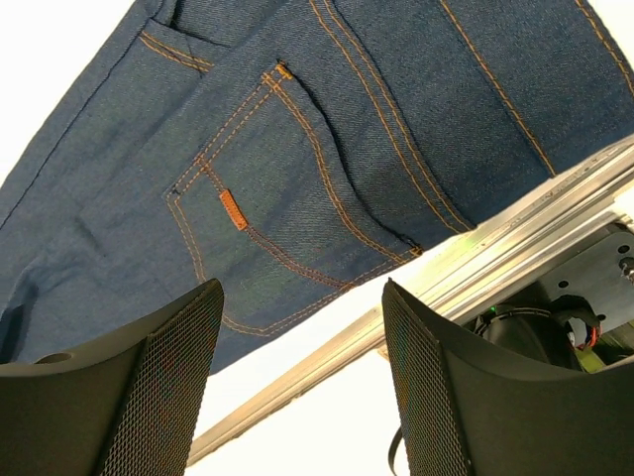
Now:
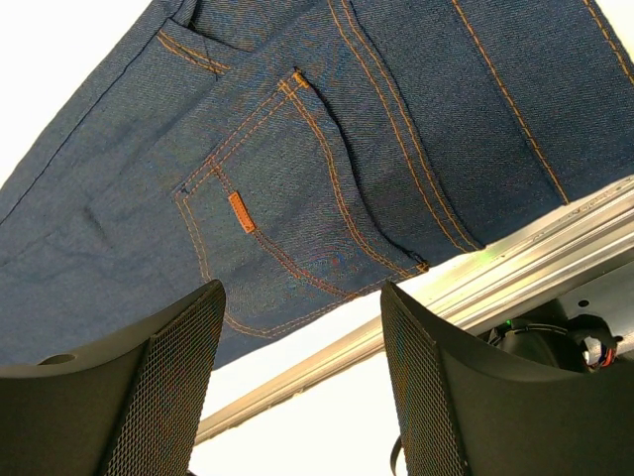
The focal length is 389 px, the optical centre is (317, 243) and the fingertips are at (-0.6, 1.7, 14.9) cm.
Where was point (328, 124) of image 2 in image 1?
[313, 113]
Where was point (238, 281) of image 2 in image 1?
[233, 279]
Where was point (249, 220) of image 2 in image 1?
[241, 217]
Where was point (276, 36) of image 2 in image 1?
[257, 29]
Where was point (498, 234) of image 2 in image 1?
[488, 212]
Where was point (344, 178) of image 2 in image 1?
[332, 166]
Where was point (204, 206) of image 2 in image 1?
[196, 206]
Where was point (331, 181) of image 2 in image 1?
[319, 170]
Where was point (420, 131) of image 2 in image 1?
[404, 112]
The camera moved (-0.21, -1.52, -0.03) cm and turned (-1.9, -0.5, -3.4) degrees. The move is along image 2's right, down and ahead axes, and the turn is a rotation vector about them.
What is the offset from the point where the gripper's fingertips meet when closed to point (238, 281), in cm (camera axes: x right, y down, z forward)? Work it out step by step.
In image 1: (233, 279)
Lens distortion: small
Corrected for the turn = (233, 279) rotated by (1.9, 0.5, 3.4) degrees = (235, 261)
Parallax in y = 261 − 281 = -20 px
Pixels from centre = 261 − 243 = 18 px
Depth = (focal length × move down − pixels from centre × move ahead) ÷ parallax = (389 × (-1.52) − 18 × (-0.03)) ÷ (-20) = (-591.28 − (-0.54)) ÷ (-20) = -590.74 ÷ (-20) = 29.5 cm
Right of the camera = (x − centre x) × depth ÷ focal length = (238 − 317) × 29.5 ÷ 389 = -6.0 cm
Down from the camera = (y − centre y) × depth ÷ focal length = (281 − 243) × 29.5 ÷ 389 = 2.9 cm
From the fingertips = (right, down, depth) − fingertips = (-6.0, 2.9, 29.5) − (-0.6, 1.7, 14.9) = (-5.4, 1.2, 14.6) cm
If I closed now, would that point be between the fingertips? no
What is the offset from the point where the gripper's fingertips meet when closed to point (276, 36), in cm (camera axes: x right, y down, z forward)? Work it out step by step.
In image 1: (257, 29)
Lens distortion: small
Corrected for the turn = (257, 29) rotated by (1.9, 0.5, 3.4) degrees = (273, 9)
Parallax in y = 9 − 36 = -27 px
Pixels from centre = 9 − 243 = -234 px
Depth = (focal length × move down − pixels from centre × move ahead) ÷ parallax = (389 × (-1.52) − (-234) × (-0.03)) ÷ (-27) = (-591.28 − 7.02) ÷ (-27) = -598.3 ÷ (-27) = 22.2 cm
Right of the camera ≈ -2.4 cm
Down from the camera ≈ -12.0 cm
From the fingertips = (right, down, depth) − fingertips = (-2.4, -12.0, 22.2) − (-0.6, 1.7, 14.9) = (-1.8, -13.7, 7.3) cm
If I closed now, would that point be between the fingertips? no
